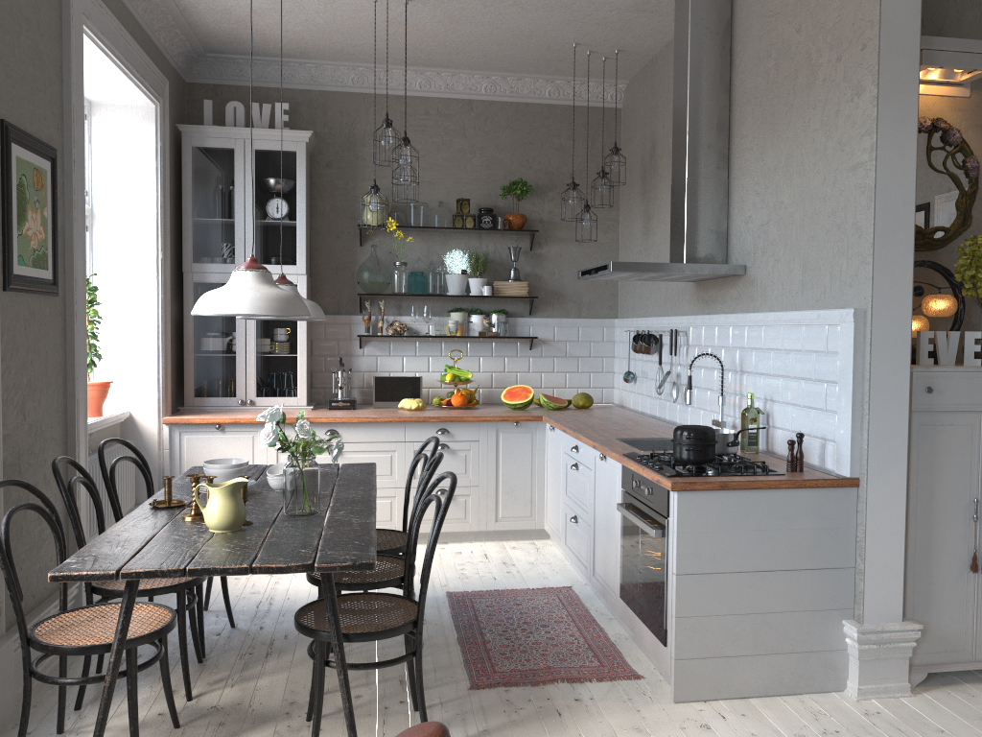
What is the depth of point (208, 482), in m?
2.97
